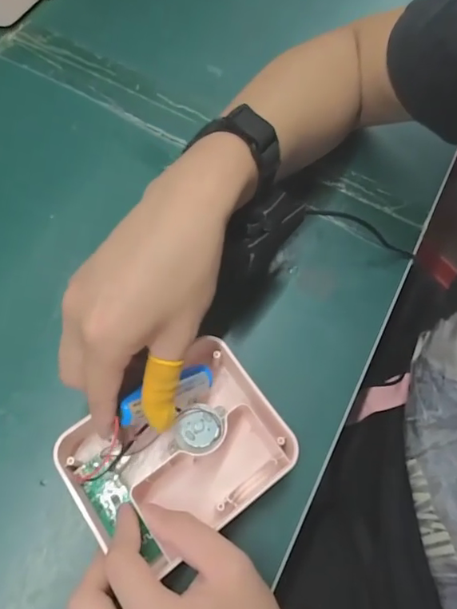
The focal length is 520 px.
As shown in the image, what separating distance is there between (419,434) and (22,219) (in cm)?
36.9

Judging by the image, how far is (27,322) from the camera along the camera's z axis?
38.9 centimetres

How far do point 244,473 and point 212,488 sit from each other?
0.023 metres

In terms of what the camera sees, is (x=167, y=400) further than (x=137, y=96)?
No

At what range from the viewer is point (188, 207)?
29.0 centimetres

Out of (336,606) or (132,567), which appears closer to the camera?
(132,567)

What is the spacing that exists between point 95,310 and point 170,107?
28.1cm

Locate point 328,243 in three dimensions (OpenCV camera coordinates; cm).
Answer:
(8.5, -5.5, 44.6)

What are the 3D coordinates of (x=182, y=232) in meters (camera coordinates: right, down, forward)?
(-0.026, -0.041, 0.284)

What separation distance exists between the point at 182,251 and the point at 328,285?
17.9 centimetres

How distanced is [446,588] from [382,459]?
4.29 inches

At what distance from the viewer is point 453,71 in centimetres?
31.9

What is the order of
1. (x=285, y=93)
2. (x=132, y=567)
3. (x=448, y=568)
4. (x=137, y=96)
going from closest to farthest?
(x=132, y=567)
(x=285, y=93)
(x=448, y=568)
(x=137, y=96)

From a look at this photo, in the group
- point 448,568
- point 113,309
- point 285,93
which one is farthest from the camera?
point 448,568

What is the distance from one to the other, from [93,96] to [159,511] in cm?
36.2

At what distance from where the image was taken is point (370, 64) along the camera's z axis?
36.9cm

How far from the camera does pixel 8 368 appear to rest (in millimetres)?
378

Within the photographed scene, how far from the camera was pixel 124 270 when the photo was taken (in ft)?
0.890

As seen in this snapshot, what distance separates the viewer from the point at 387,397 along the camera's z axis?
508 mm

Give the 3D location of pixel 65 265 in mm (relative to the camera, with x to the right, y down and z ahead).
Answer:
(-131, -33, 408)

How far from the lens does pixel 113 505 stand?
33.9 cm

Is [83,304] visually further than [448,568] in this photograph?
No

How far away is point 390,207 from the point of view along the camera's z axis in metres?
0.451
